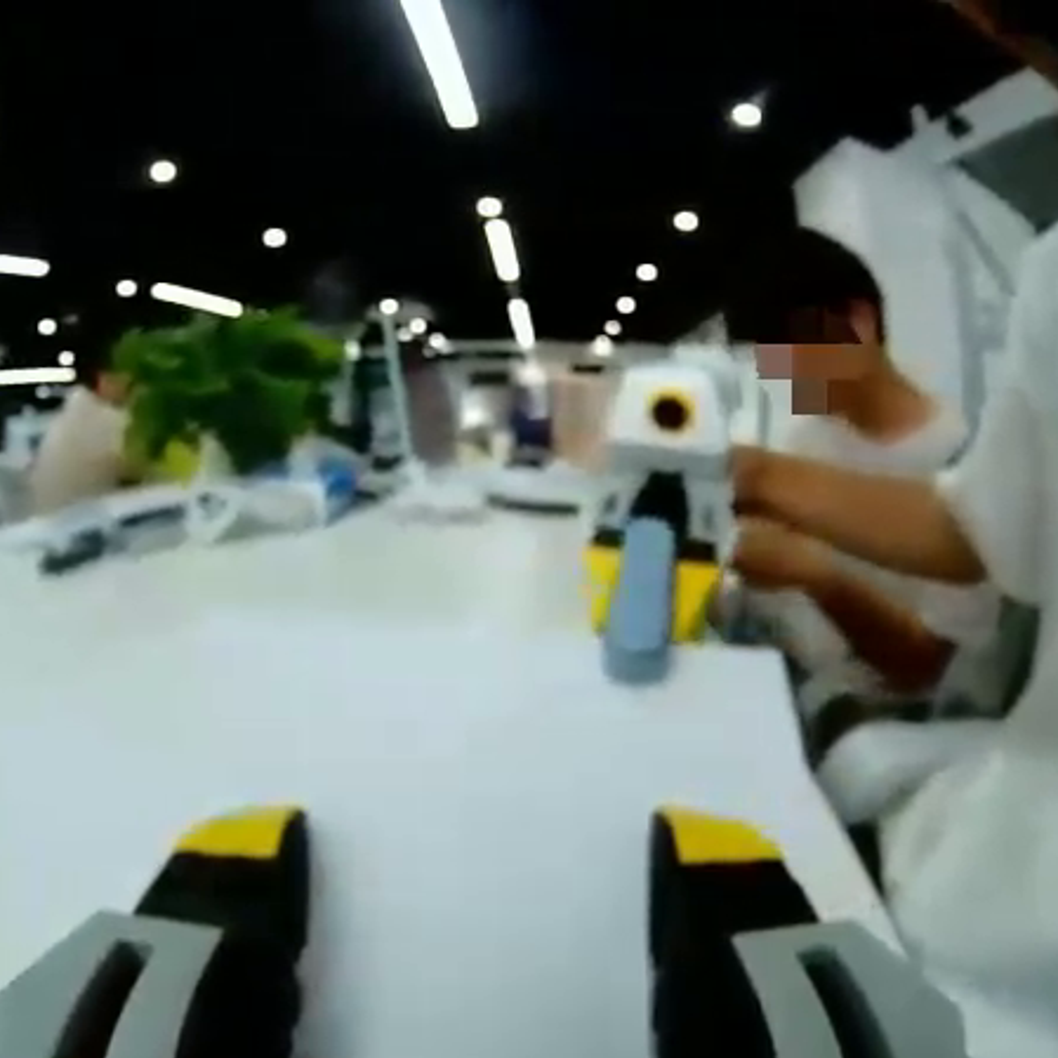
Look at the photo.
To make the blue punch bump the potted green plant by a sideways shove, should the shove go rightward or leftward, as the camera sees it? leftward
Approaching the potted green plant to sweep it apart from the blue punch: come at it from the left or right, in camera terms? right
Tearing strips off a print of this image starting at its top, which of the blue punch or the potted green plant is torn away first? the potted green plant
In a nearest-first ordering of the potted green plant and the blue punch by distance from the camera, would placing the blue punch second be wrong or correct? wrong
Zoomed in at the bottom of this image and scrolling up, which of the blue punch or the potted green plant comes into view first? the blue punch
